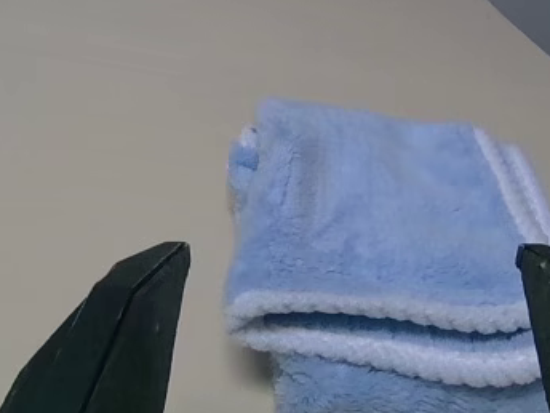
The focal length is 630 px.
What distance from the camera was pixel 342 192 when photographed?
232mm

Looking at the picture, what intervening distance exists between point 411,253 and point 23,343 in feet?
0.427

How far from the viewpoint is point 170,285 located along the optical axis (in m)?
0.113

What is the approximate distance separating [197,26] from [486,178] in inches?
11.52

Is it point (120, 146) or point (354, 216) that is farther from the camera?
point (120, 146)

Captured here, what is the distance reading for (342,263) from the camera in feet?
0.656

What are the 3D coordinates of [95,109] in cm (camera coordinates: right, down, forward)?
(-9.7, -5.2, 34.4)

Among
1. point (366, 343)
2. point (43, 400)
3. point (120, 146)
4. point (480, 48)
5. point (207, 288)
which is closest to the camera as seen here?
point (43, 400)

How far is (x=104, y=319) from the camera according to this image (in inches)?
3.66

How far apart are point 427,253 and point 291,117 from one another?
0.100 m

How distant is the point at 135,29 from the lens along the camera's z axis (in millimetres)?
453

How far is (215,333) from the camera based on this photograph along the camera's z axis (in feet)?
0.736

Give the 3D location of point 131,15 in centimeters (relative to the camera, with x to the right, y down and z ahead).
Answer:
(-10.7, -14.3, 47.8)

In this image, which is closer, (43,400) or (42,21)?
(43,400)

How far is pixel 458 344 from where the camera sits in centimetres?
18.8

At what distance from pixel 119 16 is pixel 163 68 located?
0.093 m

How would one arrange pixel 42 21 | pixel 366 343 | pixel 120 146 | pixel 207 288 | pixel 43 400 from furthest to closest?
pixel 42 21, pixel 120 146, pixel 207 288, pixel 366 343, pixel 43 400

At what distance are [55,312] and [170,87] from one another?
199mm

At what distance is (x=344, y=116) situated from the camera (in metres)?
0.294

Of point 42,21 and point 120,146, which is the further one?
point 42,21

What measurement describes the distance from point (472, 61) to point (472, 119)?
5.11 inches

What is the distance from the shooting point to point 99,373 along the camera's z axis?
0.274 feet

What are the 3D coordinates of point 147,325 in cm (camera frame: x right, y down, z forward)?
(-2.0, 1.9, 10.2)
